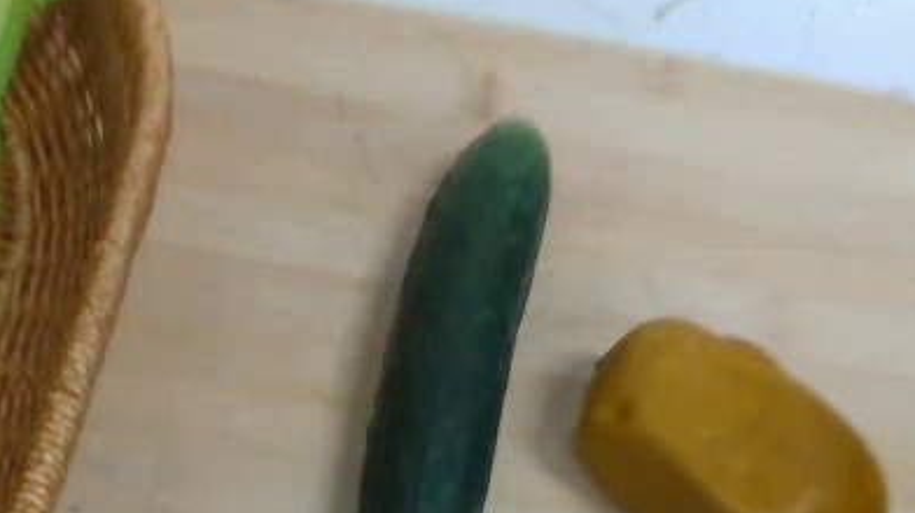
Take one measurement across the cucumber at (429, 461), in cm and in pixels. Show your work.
True size ≈ 3.6 cm
Endpoints: (366, 450), (488, 472)
Size in the image = √((488 − 366)² + (472 − 450)²) = 124 px
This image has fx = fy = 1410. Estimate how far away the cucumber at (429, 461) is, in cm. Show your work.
Depth = focal length × true size / size in the image = 1410 × 3.6 / 124 = 40.9 cm
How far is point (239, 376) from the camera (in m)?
0.442
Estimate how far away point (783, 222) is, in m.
0.491
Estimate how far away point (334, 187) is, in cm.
47.8
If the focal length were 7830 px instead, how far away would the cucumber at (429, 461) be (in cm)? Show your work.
Depth = focal length × true size / size in the image = 7830 × 3.6 / 124 = 227.3 cm
